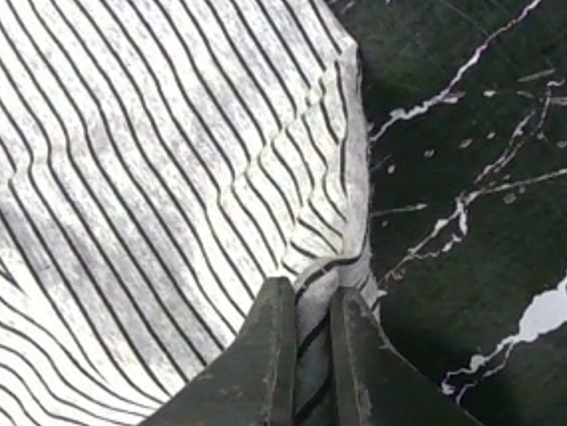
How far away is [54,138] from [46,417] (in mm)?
81

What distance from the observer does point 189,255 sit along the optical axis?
0.218 meters

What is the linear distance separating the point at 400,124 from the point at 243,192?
0.156 feet

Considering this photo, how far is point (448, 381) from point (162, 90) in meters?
0.116

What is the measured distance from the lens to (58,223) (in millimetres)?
223

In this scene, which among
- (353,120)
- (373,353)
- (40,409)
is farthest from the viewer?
(40,409)

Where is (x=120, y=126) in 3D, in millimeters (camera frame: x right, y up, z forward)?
(-46, 24, 222)

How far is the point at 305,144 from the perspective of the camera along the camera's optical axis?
0.211m

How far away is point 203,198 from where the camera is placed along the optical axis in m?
0.218

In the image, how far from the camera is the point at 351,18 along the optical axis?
21.5cm

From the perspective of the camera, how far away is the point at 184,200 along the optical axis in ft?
0.718

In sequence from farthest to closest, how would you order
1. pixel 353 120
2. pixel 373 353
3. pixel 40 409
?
pixel 40 409
pixel 353 120
pixel 373 353

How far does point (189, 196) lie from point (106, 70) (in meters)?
0.044

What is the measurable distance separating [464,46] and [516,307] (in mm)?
74

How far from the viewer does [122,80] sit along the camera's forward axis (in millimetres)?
223

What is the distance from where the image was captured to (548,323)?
0.215m

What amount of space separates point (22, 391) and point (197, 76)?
105 mm

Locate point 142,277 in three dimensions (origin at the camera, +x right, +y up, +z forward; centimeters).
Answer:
(-3.9, -1.8, 21.9)

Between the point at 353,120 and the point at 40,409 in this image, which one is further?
the point at 40,409

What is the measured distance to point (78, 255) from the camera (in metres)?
0.223

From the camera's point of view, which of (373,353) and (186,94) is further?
(186,94)

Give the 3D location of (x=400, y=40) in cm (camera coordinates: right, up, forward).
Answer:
(3.3, 4.8, 21.4)
